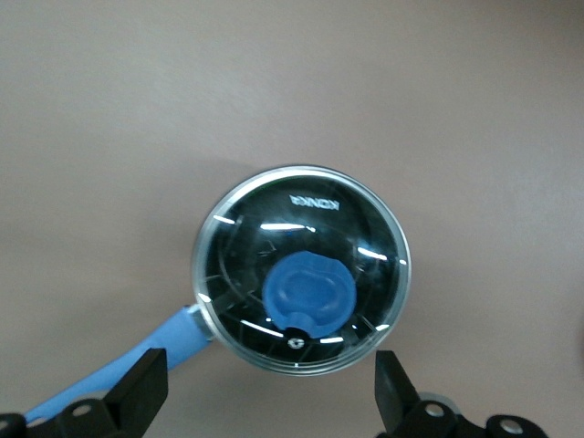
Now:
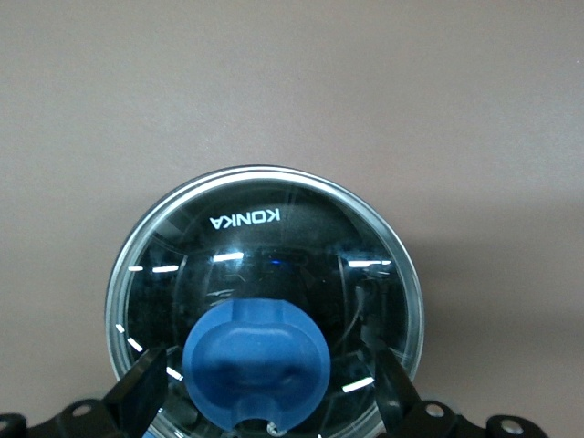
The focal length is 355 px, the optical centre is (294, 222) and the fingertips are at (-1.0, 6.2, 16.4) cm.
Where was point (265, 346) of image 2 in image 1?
[317, 285]
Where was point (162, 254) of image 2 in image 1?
[252, 210]
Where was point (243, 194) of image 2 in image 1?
[317, 185]
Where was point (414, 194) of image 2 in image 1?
[416, 213]
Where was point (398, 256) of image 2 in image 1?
[402, 256]
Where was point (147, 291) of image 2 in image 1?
[235, 232]
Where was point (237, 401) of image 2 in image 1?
[291, 314]
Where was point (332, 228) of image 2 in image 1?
[368, 225]
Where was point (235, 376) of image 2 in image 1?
[295, 299]
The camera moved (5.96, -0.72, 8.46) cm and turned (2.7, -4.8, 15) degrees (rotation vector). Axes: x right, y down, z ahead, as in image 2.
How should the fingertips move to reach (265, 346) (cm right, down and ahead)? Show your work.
In image 1: (317, 285)
Lens distortion: small
With the camera's turn undone = (317, 285) rotated by (-2.7, 4.8, -15) degrees = (365, 291)
Shift in x = 365 - 265 = 100 px
Pixels from centre = 365 - 294 = 71 px
Depth = (focal length * move right - pixels from centre * move ahead) / shift = (355 * 5.96 - 71 * 8.46) / 100 = (2115.8 - 600.66) / 100 = 1515.14 / 100 = 15.2 cm
Right of the camera = (x - centre x) * depth / focal length = (265 - 294) * 15.2 / 355 = -1.2 cm
Down from the camera = (y - centre y) * depth / focal length = (346 - 222) * 15.2 / 355 = 5.3 cm
From the fingertips = (right, down, depth) - fingertips = (-1.2, 5.3, 15.2) - (-1.0, 6.2, 16.4) = (-0.2, -0.9, -1.2) cm
Would the fingertips close on that exact spot? maybe
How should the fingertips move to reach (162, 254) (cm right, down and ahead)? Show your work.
In image 1: (252, 210)
Lens distortion: small
With the camera's turn undone = (252, 210) rotated by (-2.7, 4.8, -15) degrees = (282, 234)
Shift in x = 282 - 162 = 120 px
Pixels from centre = 282 - 294 = -12 px
Depth = (focal length * move right - pixels from centre * move ahead) / shift = (355 * 5.96 - (-12) * 8.46) / 120 = (2115.8 - (-101.52)) / 120 = 2217.32 / 120 = 18.5 cm
Right of the camera = (x - centre x) * depth / focal length = (162 - 294) * 18.5 / 355 = -6.9 cm
Down from the camera = (y - centre y) * depth / focal length = (254 - 222) * 18.5 / 355 = 1.7 cm
From the fingertips = (right, down, depth) - fingertips = (-6.9, 1.7, 18.5) - (-1.0, 6.2, 16.4) = (-5.9, -4.5, 2.1) cm
Would the fingertips close on that exact spot? no
